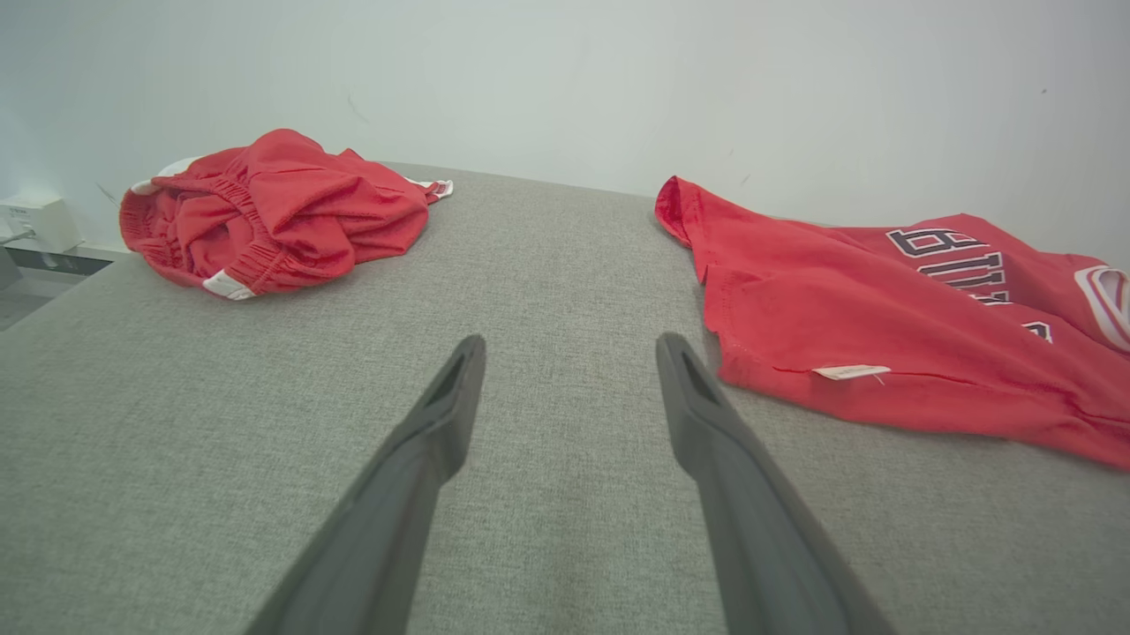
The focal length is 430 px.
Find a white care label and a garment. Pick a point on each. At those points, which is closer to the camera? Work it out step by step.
White care label: pixel (837, 373), depth ≈ 21.7 cm
Garment: pixel (257, 219), depth ≈ 25.3 cm
Compare the depths: 21.7 < 25.3
Answer: white care label
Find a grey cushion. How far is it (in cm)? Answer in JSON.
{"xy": [201, 408], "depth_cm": 19.2}
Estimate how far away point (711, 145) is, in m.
0.609
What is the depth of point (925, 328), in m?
0.253
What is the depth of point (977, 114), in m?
0.568
